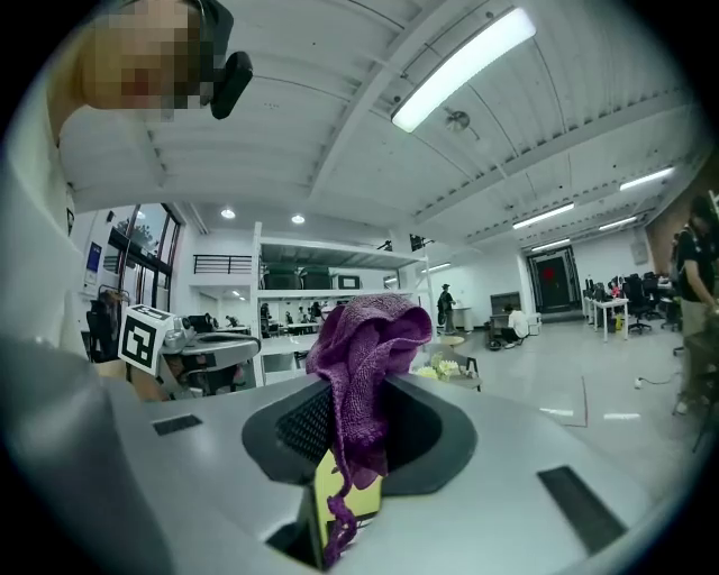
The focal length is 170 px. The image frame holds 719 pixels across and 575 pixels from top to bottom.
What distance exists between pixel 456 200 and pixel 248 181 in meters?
2.949

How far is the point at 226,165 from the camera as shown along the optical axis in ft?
4.543

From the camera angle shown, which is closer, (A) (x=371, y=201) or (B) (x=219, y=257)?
(A) (x=371, y=201)

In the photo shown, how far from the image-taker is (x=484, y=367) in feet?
8.341

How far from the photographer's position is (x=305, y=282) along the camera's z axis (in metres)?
1.469

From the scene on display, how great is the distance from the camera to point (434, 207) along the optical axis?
259.5 centimetres

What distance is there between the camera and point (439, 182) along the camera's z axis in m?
2.060

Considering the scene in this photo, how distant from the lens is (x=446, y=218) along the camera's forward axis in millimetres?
3064

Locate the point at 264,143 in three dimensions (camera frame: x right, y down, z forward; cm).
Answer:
(-95.9, -144.8, 126.2)

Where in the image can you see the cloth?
[363,365]

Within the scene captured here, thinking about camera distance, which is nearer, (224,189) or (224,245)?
(224,189)

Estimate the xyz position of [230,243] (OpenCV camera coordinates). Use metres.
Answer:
(-5.505, -1.891, 6.096)

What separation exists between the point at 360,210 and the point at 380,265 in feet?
2.977

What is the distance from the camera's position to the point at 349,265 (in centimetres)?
221.8

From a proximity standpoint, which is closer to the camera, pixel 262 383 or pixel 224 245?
pixel 262 383

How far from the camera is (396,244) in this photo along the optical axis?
2.760 m

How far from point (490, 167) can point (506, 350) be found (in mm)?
3690

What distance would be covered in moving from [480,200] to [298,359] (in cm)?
495.6
